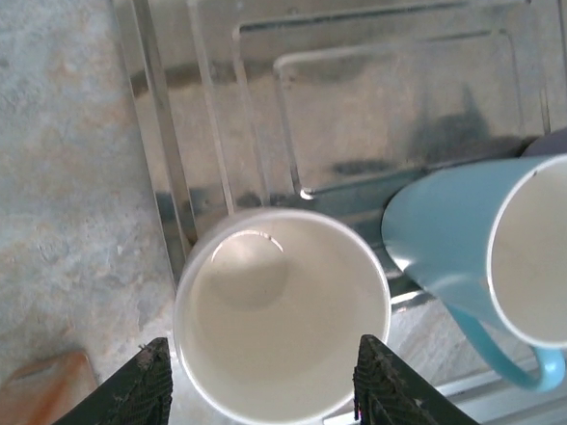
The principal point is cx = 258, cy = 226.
(1) Estimate the camera-relative 3D coordinates of the white cup. Units: mm. Axes: x right, y down, z forward.
Solution: (12, 50, 211)
